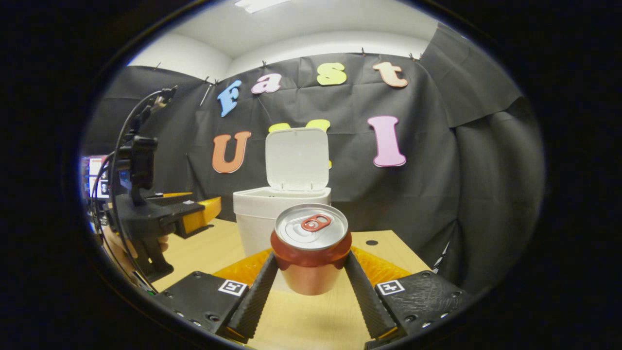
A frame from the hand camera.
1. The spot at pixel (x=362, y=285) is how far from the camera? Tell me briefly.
It's 0.074 metres away.
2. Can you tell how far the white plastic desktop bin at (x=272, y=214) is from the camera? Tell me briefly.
The depth is 0.266 metres.
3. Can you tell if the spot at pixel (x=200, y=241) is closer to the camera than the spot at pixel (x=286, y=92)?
yes
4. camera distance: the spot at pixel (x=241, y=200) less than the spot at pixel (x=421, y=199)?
yes
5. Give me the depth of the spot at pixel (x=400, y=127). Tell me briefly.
0.656 metres.
